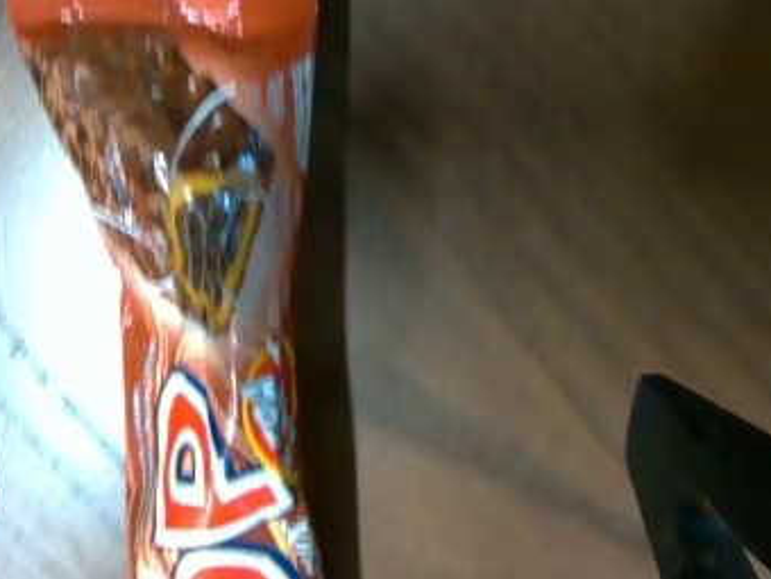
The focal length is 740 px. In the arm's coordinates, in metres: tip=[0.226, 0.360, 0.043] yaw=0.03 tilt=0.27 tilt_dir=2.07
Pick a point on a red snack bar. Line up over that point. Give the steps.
Red snack bar: pixel (168, 37)
Spot straight below the gripper: (324, 312)
Offset right in the picture ≈ -0.023 m
Offset up in the picture ≈ 0.053 m
Picture right, in the arm's axes = (cos(yaw), sin(yaw)) = (cos(0.03), sin(0.03)) = (1.000, 0.030)
Picture up, in the arm's axes = (-sin(yaw), cos(yaw)) = (-0.030, 1.000)
Move = offset right * picture right + offset up * picture up = -0.023 * (1.000, 0.030) + 0.053 * (-0.030, 1.000) = (-0.025, 0.052) m
Goal = tip + move = (0.226, 0.360) + (-0.025, 0.052) = (0.201, 0.412) m
Length of the move = sqrt((-0.025)^2 + 0.052^2) = 0.058 m
Lined up already (within 0.02 m)? 0.058 >= 0.02, so no
